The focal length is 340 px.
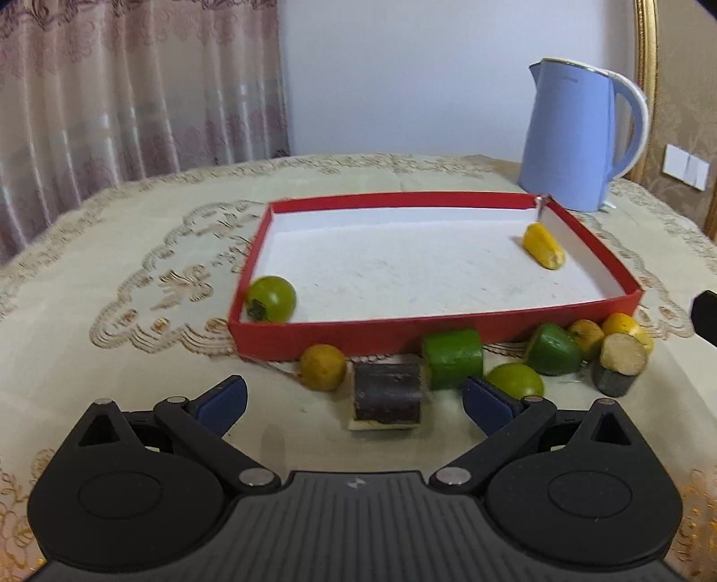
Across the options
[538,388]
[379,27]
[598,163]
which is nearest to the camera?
[538,388]

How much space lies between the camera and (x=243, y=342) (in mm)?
197

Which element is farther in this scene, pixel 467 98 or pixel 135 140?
pixel 467 98

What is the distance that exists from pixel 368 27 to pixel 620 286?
1175mm

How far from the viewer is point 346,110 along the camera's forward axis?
3.705 ft

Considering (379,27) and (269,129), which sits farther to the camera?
(269,129)

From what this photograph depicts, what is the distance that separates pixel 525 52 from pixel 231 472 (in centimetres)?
126.8

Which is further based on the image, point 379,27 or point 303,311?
point 379,27

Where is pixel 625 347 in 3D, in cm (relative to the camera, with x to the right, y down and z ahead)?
(17.2, 3.2, 16.1)

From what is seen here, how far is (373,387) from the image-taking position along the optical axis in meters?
0.141

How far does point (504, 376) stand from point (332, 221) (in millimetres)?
243

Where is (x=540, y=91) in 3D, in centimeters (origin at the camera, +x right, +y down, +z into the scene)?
(27.8, -31.1, 37.9)

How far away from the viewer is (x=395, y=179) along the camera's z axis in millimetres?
478

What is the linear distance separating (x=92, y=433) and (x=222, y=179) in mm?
535

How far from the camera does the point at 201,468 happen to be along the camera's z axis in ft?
0.199

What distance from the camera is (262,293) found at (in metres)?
0.213

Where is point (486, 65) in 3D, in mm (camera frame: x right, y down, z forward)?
(442, -784, 871)

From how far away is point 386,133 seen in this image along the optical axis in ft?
3.748

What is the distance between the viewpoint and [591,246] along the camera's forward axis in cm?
27.2

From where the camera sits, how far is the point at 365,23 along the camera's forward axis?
35.18 inches

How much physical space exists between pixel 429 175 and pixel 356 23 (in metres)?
0.884

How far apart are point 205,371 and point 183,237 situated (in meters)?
0.220

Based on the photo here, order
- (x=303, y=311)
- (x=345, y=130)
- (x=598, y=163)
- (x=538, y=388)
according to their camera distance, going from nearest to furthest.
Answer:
1. (x=538, y=388)
2. (x=303, y=311)
3. (x=598, y=163)
4. (x=345, y=130)
